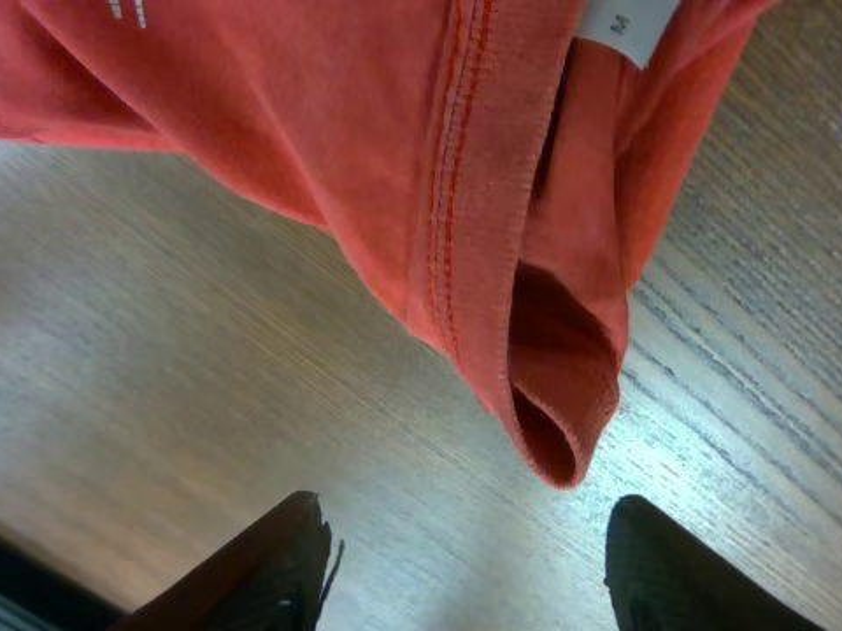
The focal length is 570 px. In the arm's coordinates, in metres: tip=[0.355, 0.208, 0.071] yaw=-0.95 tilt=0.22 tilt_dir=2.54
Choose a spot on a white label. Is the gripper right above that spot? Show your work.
White label: pixel (623, 25)
Going straight down, the gripper lands at: (524, 302)
Gap right in the image ~ 0.017 m
Gap up in the image ~ 0.072 m
Image right, in the arm's axes = (cos(yaw), sin(yaw)) = (cos(-0.95), sin(-0.95)) = (0.582, -0.813)
Image up, in the arm's axes = (-sin(yaw), cos(yaw)) = (0.813, 0.582)
Move = gap right * image right + gap up * image up = 0.017 * (0.582, -0.813) + 0.072 * (0.813, 0.582) = (0.068, 0.028) m
New position = tip + move = (0.355, 0.208) + (0.068, 0.028) = (0.423, 0.236) m
Length of the move = sqrt(0.068**2 + 0.028**2) = 0.074 m
Lined up (within 0.02 m)? 0.074 >= 0.02, so no
